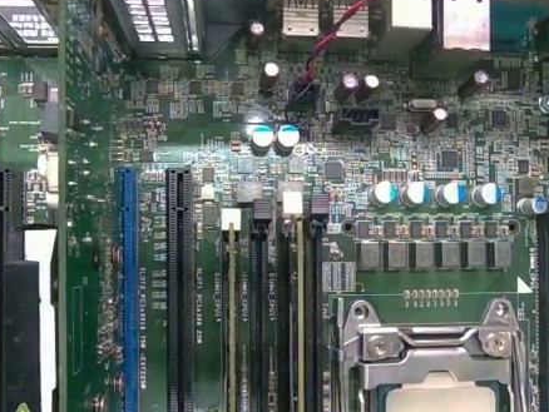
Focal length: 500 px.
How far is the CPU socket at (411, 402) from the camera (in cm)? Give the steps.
True size ≈ 7.4 cm
Edges: (338, 403), (526, 401)
Apparent size = sqrt((526 - 338)^2 + (403 - 401)^2) = 188 px
Depth = focal length * true size / apparent size = 500 * 7.4 / 188 = 19.7 cm
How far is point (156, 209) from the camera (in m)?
0.183
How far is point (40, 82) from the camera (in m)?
0.180
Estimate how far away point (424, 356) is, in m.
0.185
